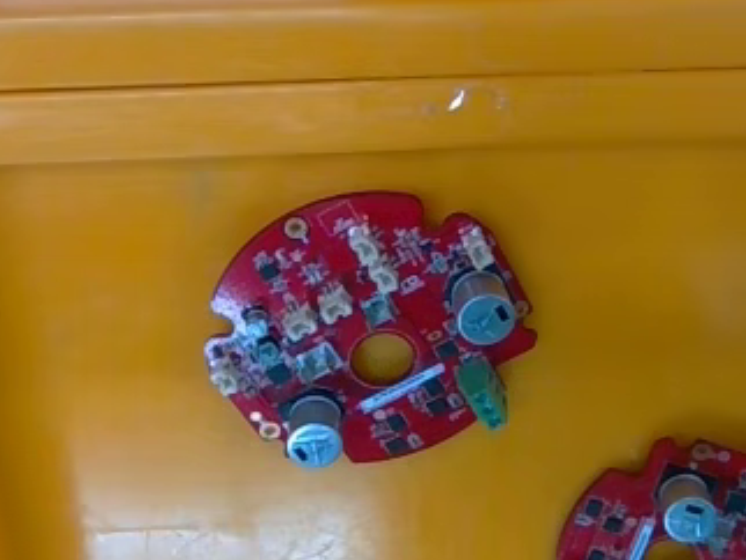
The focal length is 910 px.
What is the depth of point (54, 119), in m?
0.187
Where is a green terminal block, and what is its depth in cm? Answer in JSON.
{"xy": [480, 387], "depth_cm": 27.0}
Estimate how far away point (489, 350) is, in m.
0.274
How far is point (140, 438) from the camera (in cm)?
28.6
